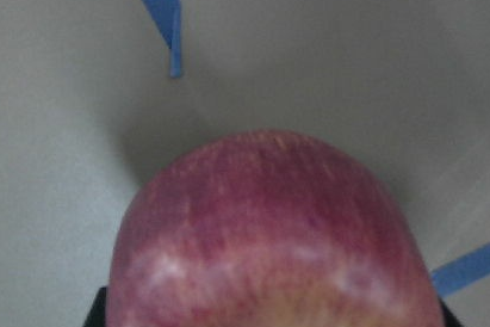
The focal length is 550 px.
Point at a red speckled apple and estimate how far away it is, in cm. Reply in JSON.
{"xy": [270, 273], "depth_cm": 10.6}
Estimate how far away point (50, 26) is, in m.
0.17
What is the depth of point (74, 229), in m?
0.18
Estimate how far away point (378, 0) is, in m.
0.16
